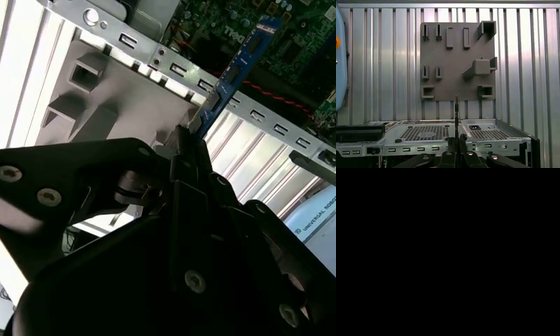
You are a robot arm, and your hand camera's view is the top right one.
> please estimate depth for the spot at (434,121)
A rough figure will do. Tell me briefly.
I'd estimate 37 cm.
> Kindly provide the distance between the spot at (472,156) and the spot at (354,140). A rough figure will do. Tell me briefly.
About 21 cm, straight-line.
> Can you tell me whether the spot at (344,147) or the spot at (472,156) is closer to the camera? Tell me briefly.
The closer one is the spot at (472,156).
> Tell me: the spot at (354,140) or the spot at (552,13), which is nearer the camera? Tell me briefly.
Looks like the spot at (354,140).
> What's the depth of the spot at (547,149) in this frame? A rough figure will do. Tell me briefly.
It's roughly 39 cm from the lens.
